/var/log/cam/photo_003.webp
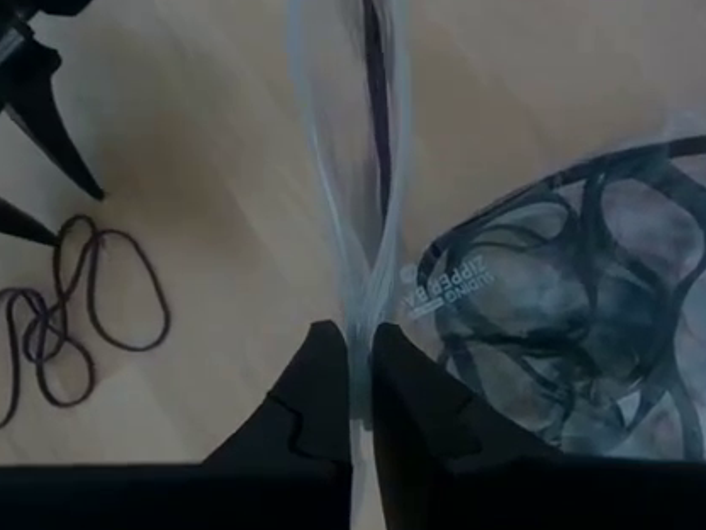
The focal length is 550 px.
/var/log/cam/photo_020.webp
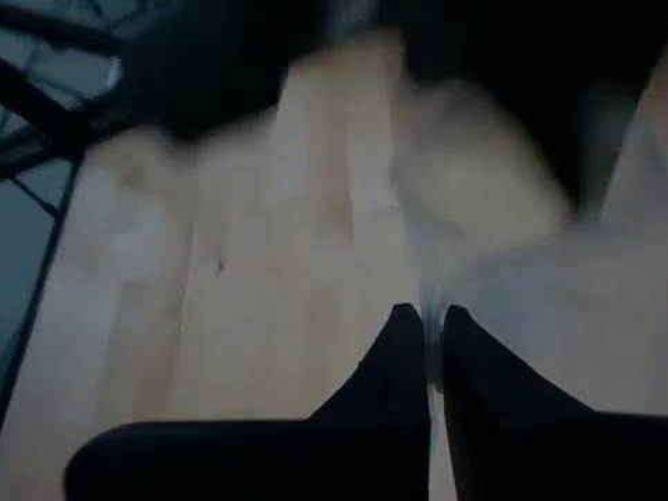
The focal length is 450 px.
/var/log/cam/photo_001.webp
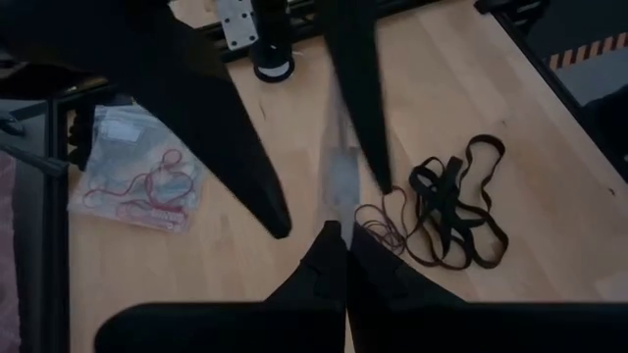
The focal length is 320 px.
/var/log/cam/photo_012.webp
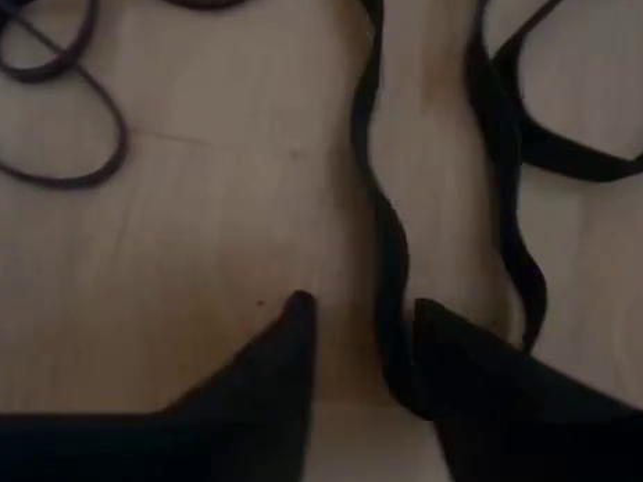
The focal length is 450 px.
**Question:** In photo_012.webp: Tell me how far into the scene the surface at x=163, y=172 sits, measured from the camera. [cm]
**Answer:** 10.2 cm.

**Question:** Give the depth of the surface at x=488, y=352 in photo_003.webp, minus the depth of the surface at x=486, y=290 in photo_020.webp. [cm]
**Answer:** -8.7 cm.

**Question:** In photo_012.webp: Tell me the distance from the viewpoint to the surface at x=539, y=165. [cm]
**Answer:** 11.9 cm.

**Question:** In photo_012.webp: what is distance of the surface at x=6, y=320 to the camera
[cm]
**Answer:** 9.3 cm.

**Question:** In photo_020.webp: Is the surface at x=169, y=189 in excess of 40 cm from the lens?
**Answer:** Yes.

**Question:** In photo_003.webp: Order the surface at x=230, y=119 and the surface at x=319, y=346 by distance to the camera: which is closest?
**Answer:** The surface at x=319, y=346.

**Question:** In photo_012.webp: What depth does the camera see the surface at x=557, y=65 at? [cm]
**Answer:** 12.5 cm.

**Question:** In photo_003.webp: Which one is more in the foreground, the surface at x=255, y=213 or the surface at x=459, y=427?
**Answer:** The surface at x=459, y=427.

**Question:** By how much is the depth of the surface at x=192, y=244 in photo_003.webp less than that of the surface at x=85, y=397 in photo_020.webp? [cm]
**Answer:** 16.7 cm.

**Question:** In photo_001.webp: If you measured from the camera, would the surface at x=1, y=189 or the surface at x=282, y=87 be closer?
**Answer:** The surface at x=282, y=87.

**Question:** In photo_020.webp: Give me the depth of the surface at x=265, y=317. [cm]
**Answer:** 37.9 cm.

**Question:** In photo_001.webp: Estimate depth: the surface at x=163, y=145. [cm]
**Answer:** 45.1 cm.

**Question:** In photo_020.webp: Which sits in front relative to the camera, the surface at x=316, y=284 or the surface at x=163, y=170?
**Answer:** The surface at x=316, y=284.

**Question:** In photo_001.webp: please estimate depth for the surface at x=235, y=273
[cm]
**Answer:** 39.1 cm.

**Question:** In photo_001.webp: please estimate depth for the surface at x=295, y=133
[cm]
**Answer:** 46.3 cm.

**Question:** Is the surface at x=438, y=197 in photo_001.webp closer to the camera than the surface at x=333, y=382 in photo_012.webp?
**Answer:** No.

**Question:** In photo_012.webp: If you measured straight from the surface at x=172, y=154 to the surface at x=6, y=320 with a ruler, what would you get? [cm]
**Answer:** 4.9 cm.

